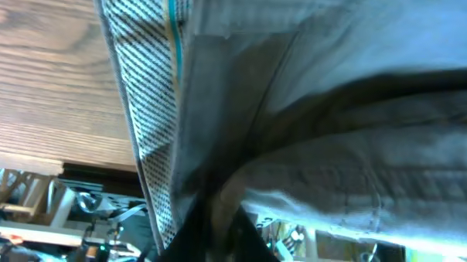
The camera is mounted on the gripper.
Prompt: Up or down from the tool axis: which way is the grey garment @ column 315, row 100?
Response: Up

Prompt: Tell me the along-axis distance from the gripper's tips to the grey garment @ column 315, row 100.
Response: 0.050 m

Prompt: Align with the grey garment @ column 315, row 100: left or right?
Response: Right

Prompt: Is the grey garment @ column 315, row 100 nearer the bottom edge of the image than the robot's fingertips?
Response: No

